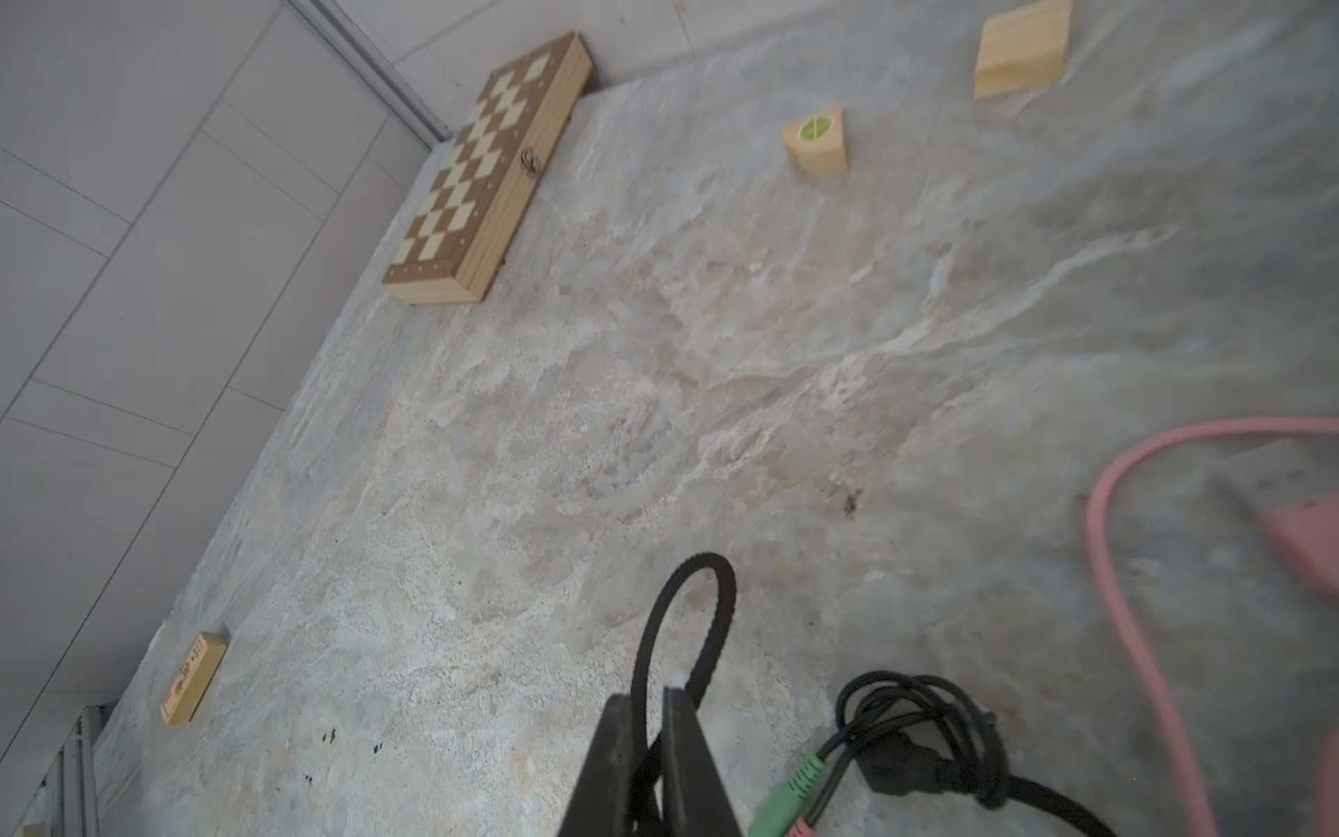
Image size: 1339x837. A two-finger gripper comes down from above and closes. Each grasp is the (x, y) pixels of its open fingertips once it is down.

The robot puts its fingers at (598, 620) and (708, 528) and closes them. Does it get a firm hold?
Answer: No

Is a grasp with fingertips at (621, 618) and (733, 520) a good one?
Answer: No

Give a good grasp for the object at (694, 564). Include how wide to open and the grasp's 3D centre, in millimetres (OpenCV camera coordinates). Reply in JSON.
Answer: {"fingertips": [[614, 652], [785, 540]], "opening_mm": 84, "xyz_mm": [20, 56, 189]}

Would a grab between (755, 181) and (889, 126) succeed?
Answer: Yes

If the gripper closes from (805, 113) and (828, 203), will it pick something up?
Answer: Yes

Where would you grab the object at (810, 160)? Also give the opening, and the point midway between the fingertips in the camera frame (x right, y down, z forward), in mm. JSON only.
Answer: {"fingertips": [[771, 179], [869, 128]], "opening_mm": 50, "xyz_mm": [90, -144, 245]}

